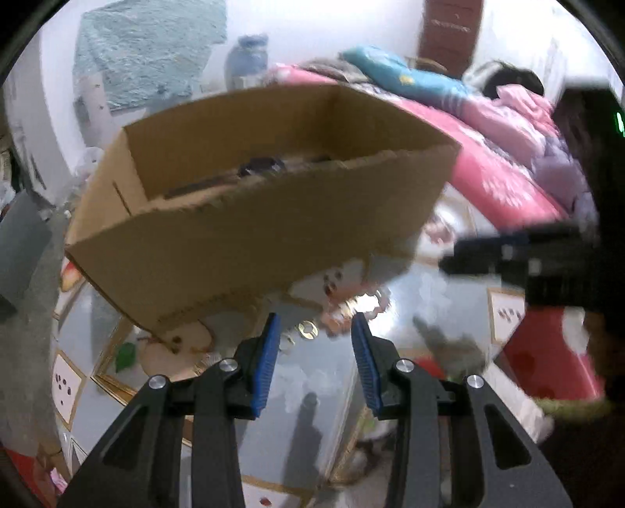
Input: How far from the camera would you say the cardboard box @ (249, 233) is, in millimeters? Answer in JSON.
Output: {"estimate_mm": 132}
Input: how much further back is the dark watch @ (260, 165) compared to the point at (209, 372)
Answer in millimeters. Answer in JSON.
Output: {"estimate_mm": 218}
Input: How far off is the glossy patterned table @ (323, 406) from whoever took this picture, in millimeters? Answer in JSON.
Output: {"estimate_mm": 144}
